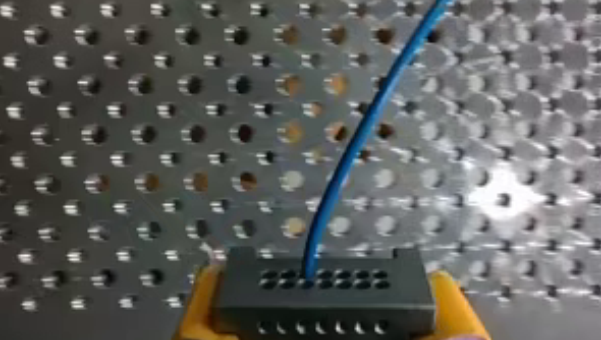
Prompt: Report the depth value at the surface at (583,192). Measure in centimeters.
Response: roughly 26.1 centimeters

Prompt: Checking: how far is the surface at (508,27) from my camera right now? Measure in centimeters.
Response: roughly 25.8 centimeters

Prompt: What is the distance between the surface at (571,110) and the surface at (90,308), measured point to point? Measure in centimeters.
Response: roughly 22.0 centimeters

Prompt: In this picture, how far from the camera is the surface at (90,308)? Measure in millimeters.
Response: roughly 259 millimeters

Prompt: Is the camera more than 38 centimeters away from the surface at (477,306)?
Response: no

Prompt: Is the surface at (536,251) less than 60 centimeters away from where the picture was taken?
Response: yes

